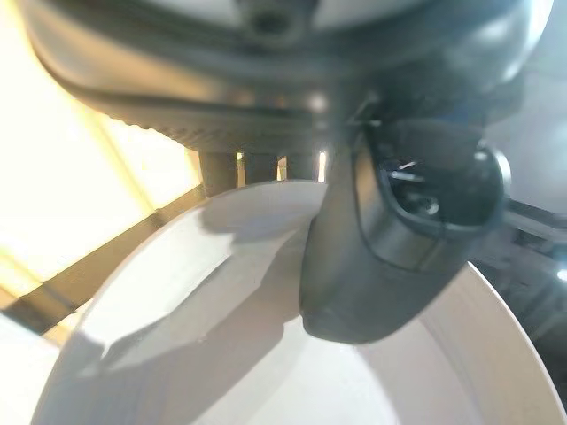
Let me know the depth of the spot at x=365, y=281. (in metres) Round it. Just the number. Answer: 0.07
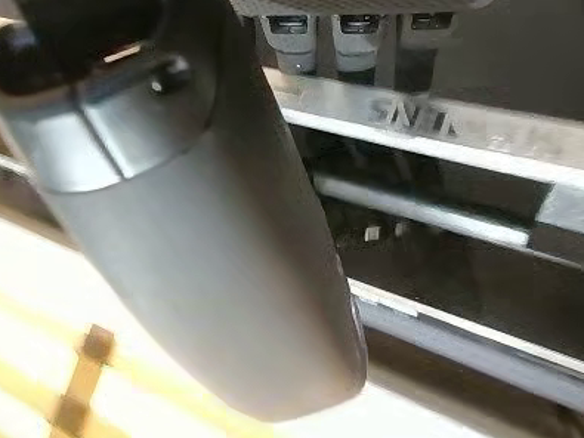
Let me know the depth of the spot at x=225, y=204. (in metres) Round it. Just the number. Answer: 0.06
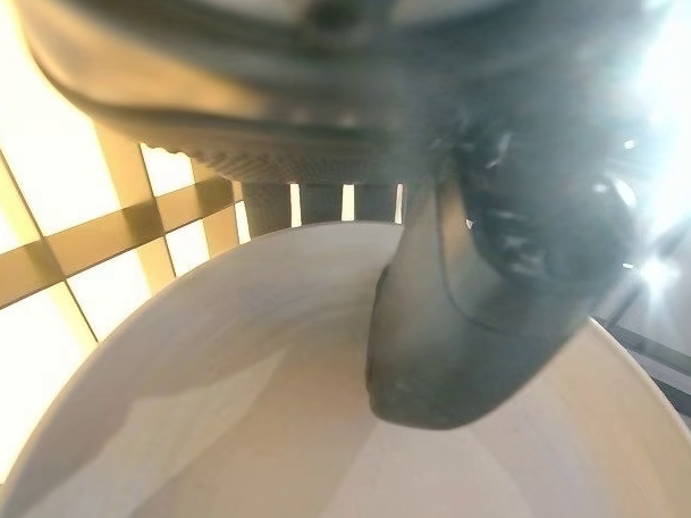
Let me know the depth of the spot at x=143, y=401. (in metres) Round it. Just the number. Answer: 0.07
